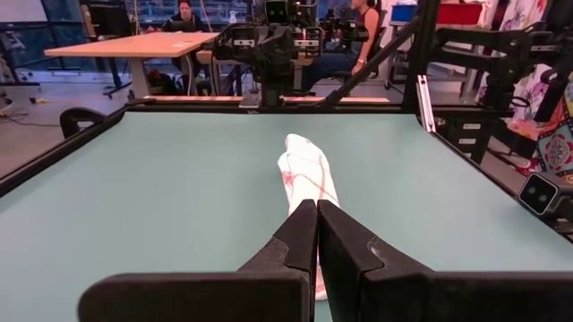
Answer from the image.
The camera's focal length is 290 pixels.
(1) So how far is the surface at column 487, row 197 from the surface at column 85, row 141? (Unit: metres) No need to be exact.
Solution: 0.76 metres
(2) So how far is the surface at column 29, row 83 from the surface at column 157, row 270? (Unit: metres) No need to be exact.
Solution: 4.80 metres
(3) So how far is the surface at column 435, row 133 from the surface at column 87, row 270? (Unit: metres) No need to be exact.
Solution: 0.68 metres
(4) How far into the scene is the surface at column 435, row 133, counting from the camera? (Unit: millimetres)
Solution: 661 millimetres
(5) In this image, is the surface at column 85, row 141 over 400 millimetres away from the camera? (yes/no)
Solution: yes
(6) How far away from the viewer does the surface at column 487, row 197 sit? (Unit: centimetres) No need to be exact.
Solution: 44 centimetres
